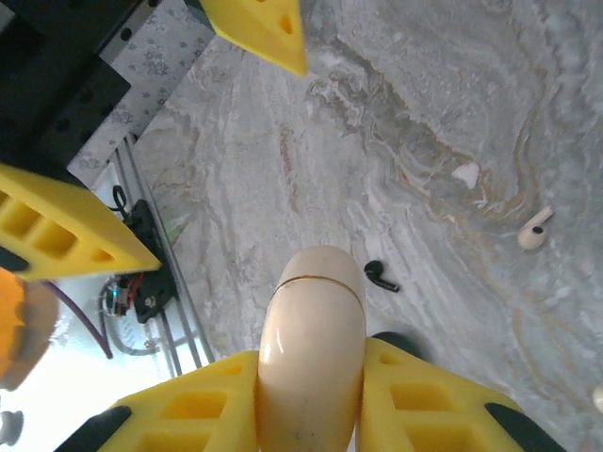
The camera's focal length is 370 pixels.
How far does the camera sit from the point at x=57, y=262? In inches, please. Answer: 4.7 in
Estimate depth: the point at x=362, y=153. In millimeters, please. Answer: 350 mm
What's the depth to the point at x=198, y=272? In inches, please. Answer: 17.3 in
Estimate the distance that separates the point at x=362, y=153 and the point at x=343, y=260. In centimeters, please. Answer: 28.0 cm
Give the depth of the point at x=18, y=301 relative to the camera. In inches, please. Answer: 28.3 in
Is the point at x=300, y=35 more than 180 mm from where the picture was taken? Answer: no
